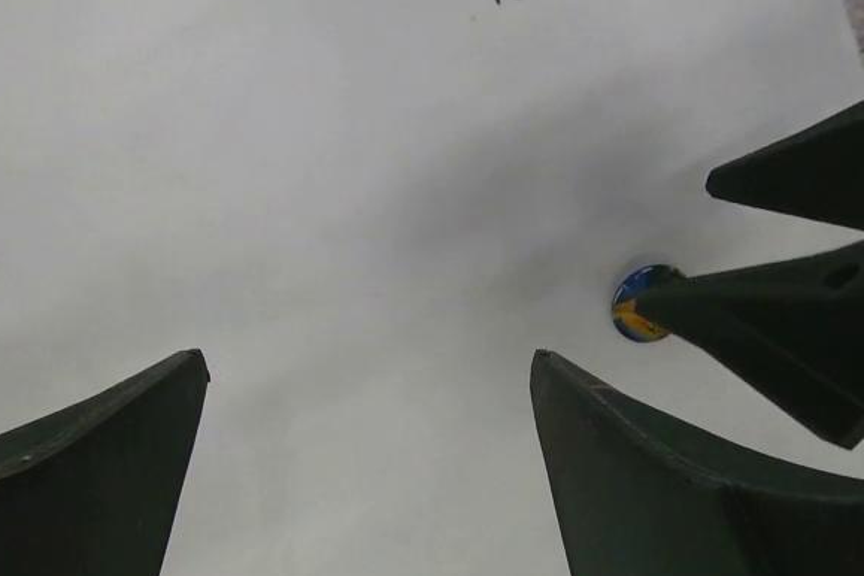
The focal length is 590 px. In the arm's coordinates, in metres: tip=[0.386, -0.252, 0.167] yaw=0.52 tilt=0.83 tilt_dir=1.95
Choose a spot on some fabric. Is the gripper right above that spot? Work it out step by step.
Fabric: at (361, 170)
Going straight down, the gripper lands at: (336, 316)
Offset right in the image ~ 0.012 m
Offset up in the image ~ 0.071 m
Image right, in the arm's axes = (cos(yaw), sin(yaw)) = (cos(0.52), sin(0.52)) = (0.868, 0.497)
Image up, in the arm's axes = (-sin(yaw), cos(yaw)) = (-0.497, 0.868)
Move = offset right * image right + offset up * image up = 0.012 * (0.868, 0.497) + 0.071 * (-0.497, 0.868) = (-0.025, 0.068) m
Goal = tip + move = (0.386, -0.252) + (-0.025, 0.068) = (0.361, -0.184) m
Length of the move = sqrt((-0.025)**2 + 0.068**2) = 0.072 m
Lined up (within 0.02 m)? 0.072 >= 0.02, so no
